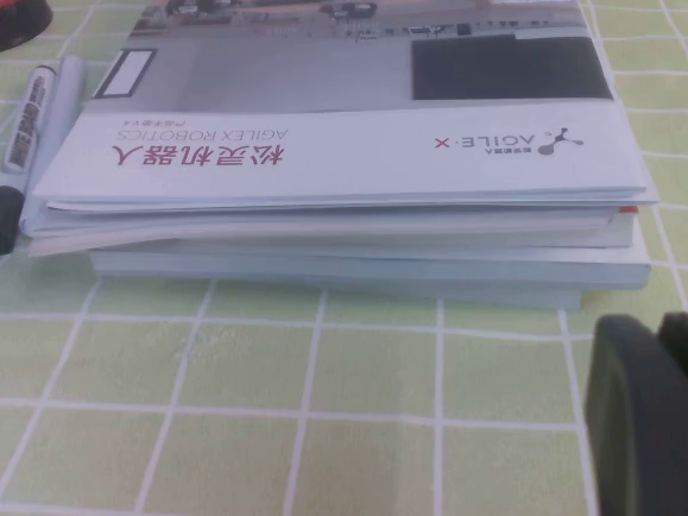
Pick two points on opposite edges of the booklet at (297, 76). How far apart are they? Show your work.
Physical size ≈ 20.5 cm
Endpoints: (103, 81), (602, 70)
Size in pixels = √((602 − 103)² + (81 − 70)²) = 499 px
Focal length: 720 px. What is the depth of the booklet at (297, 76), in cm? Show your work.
Distance = focal length × physical size / size in pixels = 720 × 20.5 / 499 = 29.6 cm
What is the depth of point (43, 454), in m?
0.243
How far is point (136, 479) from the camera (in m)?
0.235
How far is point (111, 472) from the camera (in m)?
0.237
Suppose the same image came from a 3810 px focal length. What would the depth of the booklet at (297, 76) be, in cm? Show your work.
Distance = focal length × physical size / size in pixels = 3810 × 20.5 / 499 = 156.5 cm
